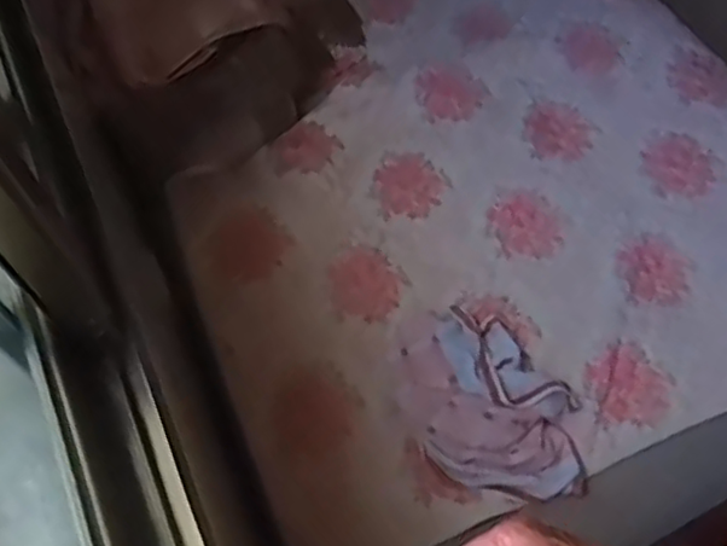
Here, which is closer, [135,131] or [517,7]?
[135,131]

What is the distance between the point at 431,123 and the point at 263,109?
296mm

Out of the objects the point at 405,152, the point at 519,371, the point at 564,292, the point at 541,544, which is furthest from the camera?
the point at 405,152

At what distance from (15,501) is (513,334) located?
73.6cm

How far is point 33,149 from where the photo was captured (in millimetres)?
602

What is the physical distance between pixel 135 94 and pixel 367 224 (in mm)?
440

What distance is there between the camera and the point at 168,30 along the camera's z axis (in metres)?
1.241

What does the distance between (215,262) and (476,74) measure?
2.003ft

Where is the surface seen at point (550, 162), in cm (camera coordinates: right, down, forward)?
(31.6, -18.7, 126.5)

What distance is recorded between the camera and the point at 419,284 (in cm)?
115.4

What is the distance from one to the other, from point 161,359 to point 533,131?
0.733 metres

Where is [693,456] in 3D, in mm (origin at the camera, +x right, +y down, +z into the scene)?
(481, 266, 1088)

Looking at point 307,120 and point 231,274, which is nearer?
point 231,274

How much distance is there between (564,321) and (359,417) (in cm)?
34.8

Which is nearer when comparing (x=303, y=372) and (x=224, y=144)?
(x=303, y=372)

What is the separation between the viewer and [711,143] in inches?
49.72

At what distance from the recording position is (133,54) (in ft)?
4.010

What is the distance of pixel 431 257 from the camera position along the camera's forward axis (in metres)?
1.172

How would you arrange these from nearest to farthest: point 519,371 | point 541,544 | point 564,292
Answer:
1. point 541,544
2. point 519,371
3. point 564,292

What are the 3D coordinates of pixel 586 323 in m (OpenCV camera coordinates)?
(0.339, 0.076, 1.136)

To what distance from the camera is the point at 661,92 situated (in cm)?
131.1

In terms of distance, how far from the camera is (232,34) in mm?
1272

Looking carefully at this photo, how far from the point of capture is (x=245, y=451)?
1.052 m
